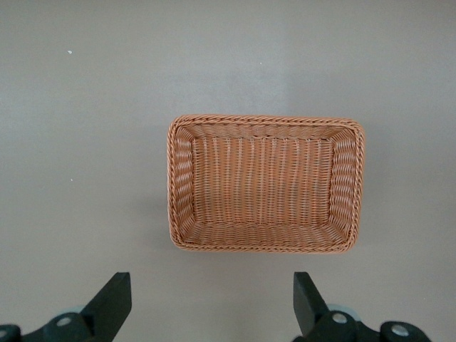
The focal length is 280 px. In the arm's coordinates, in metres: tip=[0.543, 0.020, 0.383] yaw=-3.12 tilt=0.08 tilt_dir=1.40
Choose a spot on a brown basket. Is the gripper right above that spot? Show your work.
Brown basket: pixel (258, 183)
Where the gripper would land: (227, 173)
Offset right in the image ≈ 0.060 m
Offset up in the image ≈ -0.020 m
Image right, in the arm's axes = (cos(yaw), sin(yaw)) = (cos(-3.12), sin(-3.12)) = (-1.000, -0.022)
Image up, in the arm's axes = (-sin(yaw), cos(yaw)) = (0.022, -1.000)
Move = offset right · image right + offset up · image up = 0.060 · (-1.000, -0.022) + (-0.020) · (0.022, -1.000) = (-0.060, 0.019) m
Target = tip + move = (0.543, 0.020) + (-0.060, 0.019) = (0.483, 0.039) m
Length of the move = √((-0.060)² + 0.019²) = 0.063 m
Lined up (within 0.02 m)? 0.063 ≥ 0.02, so no
